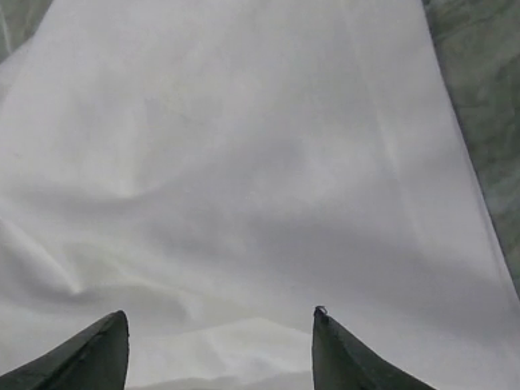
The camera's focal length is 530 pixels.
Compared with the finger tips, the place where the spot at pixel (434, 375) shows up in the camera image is lower.
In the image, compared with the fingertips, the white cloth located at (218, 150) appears higher.
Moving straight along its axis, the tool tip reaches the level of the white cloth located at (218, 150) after 9.8 centimetres.
